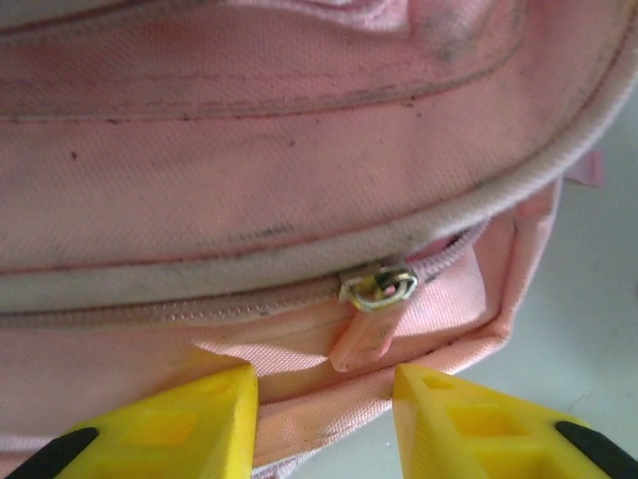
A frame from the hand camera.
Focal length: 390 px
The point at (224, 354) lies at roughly 0.085 m from the camera.
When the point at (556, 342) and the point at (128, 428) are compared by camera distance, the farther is the point at (556, 342).
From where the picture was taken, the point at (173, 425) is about 0.072 m away.
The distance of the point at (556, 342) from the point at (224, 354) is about 0.227 m.
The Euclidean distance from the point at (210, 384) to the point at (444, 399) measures 0.046 m.
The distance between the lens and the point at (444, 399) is 0.072 m.
